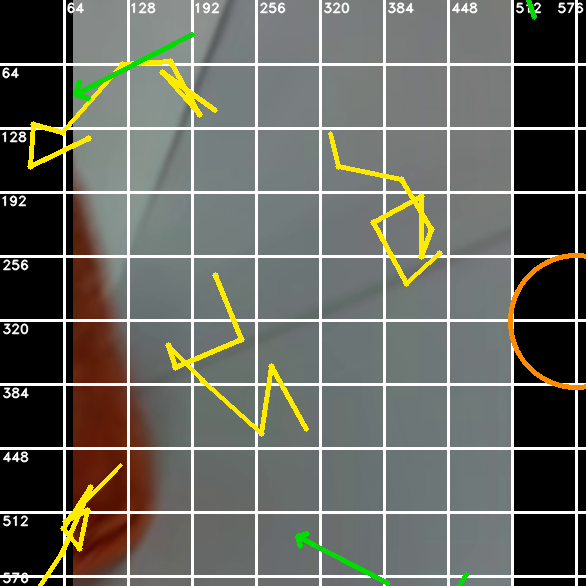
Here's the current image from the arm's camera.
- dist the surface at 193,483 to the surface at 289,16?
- 14.2 inches
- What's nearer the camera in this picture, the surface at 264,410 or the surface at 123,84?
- the surface at 264,410
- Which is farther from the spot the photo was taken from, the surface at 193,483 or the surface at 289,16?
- the surface at 289,16
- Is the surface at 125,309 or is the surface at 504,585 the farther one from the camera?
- the surface at 125,309
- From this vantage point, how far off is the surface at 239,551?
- 14.9 inches
